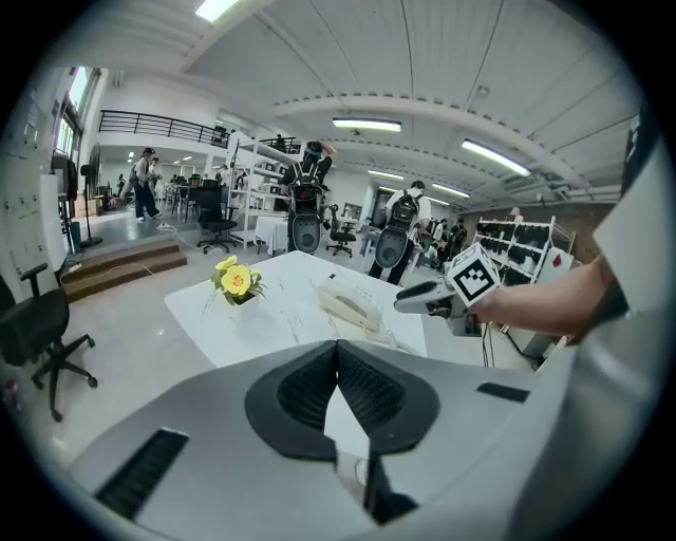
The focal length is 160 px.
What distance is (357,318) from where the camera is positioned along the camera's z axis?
446 millimetres

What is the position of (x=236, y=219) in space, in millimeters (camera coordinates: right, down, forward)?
(-1868, -878, 2622)

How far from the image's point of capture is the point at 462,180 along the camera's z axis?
11.993 ft

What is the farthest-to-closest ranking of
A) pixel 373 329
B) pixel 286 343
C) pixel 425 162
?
1. pixel 425 162
2. pixel 373 329
3. pixel 286 343

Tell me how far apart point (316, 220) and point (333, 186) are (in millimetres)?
3831

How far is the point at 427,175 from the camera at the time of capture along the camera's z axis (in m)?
4.385

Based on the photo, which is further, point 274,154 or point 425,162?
point 425,162

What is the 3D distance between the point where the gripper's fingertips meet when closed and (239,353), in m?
0.295

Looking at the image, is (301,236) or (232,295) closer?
(232,295)

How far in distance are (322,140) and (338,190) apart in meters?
1.642

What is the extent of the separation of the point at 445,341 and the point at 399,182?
4709 mm

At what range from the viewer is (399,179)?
448.9cm

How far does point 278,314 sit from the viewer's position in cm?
41.9

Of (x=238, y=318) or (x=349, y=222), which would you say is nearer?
(x=238, y=318)

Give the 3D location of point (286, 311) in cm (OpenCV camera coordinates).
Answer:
(-14.4, 13.0, 44.0)

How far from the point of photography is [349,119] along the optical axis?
81.75 inches

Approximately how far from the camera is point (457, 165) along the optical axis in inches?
114.70

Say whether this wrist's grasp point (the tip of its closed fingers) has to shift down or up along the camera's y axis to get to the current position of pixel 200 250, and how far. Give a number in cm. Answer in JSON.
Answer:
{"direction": "up", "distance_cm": 30.4}

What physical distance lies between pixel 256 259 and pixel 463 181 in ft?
18.987

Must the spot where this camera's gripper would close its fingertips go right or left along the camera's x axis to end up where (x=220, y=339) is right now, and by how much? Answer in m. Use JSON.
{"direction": "left", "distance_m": 0.264}

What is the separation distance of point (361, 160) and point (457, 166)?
2.845 meters

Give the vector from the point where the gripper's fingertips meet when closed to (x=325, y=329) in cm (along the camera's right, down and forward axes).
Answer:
(-3.6, 11.6, 30.2)

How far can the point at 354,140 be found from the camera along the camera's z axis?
3.593 m

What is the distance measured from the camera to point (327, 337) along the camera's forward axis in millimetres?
383

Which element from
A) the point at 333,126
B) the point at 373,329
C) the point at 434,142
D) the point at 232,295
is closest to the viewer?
the point at 232,295

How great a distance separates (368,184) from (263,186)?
3.166 metres

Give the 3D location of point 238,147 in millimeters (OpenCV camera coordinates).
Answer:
(-1771, -2149, 2203)
